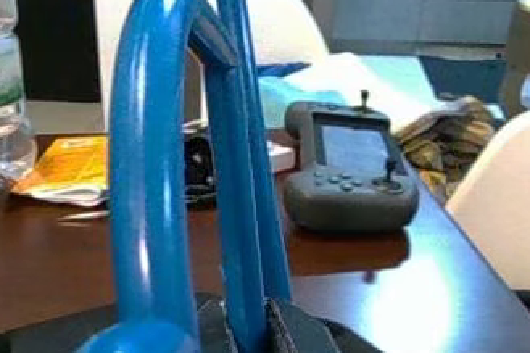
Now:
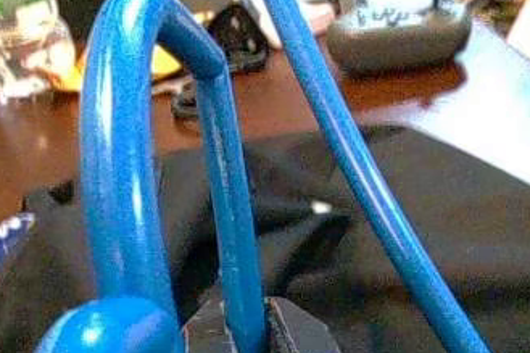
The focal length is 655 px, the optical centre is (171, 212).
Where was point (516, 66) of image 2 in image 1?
[455, 247]
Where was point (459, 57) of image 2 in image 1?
[406, 228]
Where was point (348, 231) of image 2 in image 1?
out of view
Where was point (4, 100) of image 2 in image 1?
out of view
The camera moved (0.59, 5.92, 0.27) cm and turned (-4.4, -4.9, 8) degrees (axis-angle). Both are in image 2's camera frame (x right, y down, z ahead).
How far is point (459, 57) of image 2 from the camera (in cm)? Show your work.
In image 1: (406, 228)
Lens distortion: small
Without the rotation = (406, 228) rotated by (4.4, 4.9, -8) degrees = (468, 139)
Parallax in y = 139 - 57 = 82 px
Pixels from centre = 139 - 212 = -73 px
Depth = (focal length · move down - pixels from centre · move ahead) / parallax = (655 · 5.92 - (-73) · 0.27) / 82 = (3877.6 - (-19.71)) / 82 = 3897.31 / 82 = 47.5 cm
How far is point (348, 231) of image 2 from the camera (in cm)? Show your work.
In image 1: out of view, so can't triangulate
Estimated depth ≈ 23.0 cm
